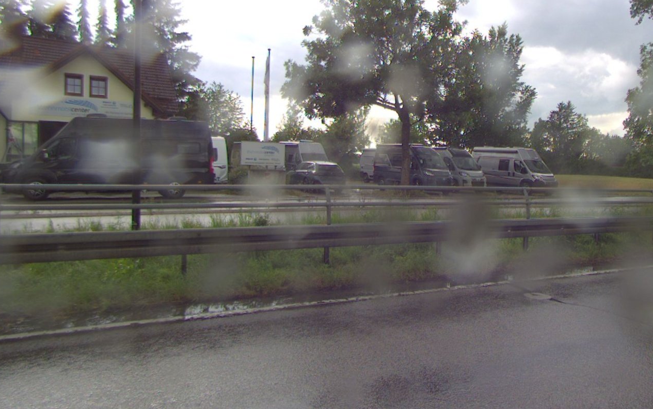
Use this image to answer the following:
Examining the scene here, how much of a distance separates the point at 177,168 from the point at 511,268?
13898 millimetres

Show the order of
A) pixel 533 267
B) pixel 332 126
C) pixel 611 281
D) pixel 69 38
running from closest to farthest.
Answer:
1. pixel 533 267
2. pixel 611 281
3. pixel 69 38
4. pixel 332 126

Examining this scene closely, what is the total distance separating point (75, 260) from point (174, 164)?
1167 cm

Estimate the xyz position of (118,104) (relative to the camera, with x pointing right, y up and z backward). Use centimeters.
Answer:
(-1146, 541, -3006)

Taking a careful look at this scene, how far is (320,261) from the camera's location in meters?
7.63

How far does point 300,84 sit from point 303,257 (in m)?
15.8

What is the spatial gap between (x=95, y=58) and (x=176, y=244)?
2643cm

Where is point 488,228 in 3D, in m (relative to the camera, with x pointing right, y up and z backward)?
(2.79, -0.41, -8.48)

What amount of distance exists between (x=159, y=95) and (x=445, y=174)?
1738 centimetres

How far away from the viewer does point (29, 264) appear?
7.18 metres

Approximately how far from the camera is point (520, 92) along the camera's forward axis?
39.2 meters

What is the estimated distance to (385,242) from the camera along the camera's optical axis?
9138mm

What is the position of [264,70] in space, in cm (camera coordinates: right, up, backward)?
(-285, 607, -2427)

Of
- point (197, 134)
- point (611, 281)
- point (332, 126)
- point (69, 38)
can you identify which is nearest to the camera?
point (611, 281)

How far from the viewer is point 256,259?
792cm

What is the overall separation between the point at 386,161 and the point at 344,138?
1383 inches

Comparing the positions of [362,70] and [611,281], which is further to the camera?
[362,70]

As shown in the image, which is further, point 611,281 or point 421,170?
point 421,170

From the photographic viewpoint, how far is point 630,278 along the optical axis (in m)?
9.74

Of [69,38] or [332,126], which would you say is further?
[332,126]

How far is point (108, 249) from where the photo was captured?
629 cm

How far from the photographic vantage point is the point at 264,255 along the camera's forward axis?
7.85 m

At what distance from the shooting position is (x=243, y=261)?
24.7 feet
